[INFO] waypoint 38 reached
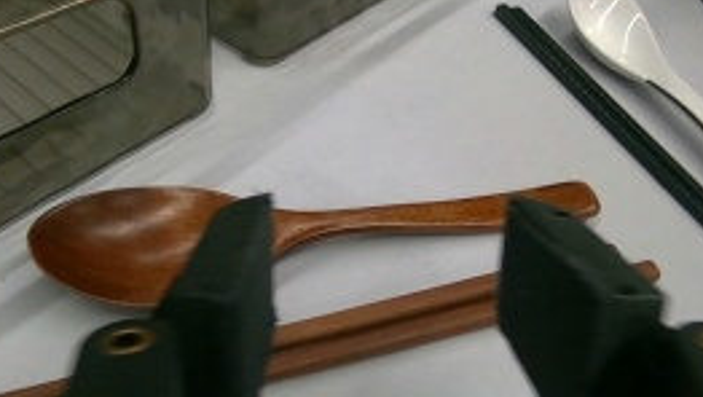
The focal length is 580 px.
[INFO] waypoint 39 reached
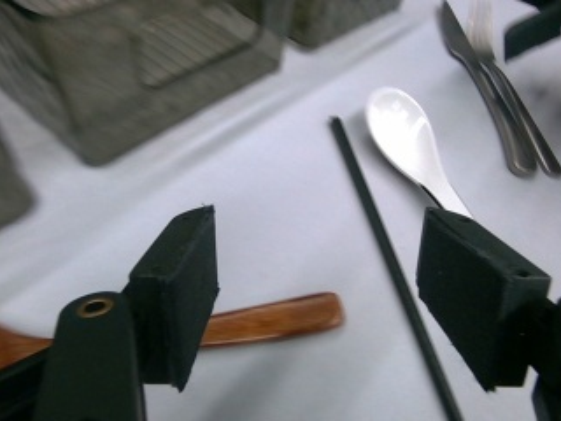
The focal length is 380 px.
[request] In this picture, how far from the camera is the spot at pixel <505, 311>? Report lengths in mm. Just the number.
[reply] 69
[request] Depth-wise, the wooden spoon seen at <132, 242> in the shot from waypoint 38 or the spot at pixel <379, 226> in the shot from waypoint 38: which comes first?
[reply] wooden spoon seen at <132, 242> in the shot from waypoint 38
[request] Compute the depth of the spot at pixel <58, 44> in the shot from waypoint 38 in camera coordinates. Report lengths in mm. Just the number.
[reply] 232
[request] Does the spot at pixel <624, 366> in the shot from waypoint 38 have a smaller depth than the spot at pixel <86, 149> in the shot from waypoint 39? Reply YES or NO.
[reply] YES
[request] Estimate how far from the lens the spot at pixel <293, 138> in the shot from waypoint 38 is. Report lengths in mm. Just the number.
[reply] 219
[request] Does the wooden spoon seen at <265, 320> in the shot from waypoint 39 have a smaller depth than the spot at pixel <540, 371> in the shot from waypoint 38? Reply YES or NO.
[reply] NO
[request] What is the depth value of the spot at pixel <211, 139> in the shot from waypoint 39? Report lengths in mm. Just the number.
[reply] 214
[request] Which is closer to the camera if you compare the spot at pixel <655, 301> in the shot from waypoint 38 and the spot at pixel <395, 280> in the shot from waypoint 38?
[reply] spot at pixel <655, 301> in the shot from waypoint 38
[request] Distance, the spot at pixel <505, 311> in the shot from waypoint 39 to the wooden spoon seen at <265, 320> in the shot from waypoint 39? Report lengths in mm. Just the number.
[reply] 99
